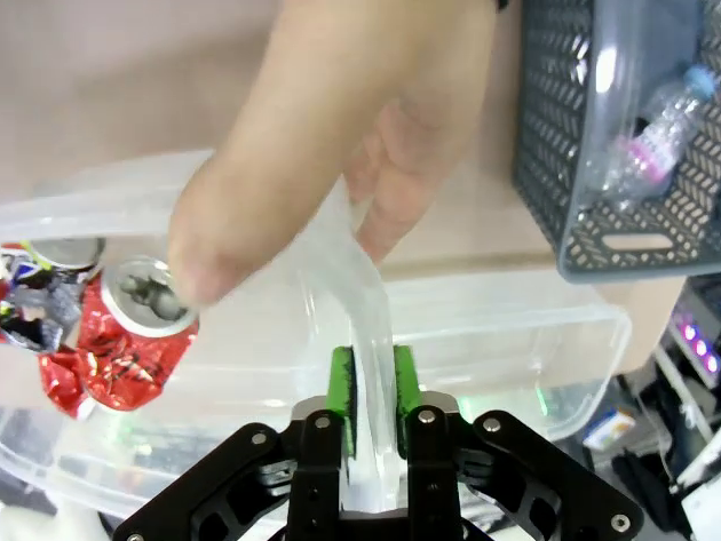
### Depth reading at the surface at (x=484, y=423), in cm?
10.7 cm.

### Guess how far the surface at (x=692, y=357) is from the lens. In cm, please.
158.4 cm.

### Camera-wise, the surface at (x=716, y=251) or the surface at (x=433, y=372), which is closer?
The surface at (x=716, y=251).

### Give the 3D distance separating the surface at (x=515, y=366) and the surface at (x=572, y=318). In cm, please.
19.1 cm.

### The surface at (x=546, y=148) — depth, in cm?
27.3 cm.

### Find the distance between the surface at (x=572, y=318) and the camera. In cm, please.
33.1 cm.

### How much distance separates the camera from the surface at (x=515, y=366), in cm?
50.2 cm.

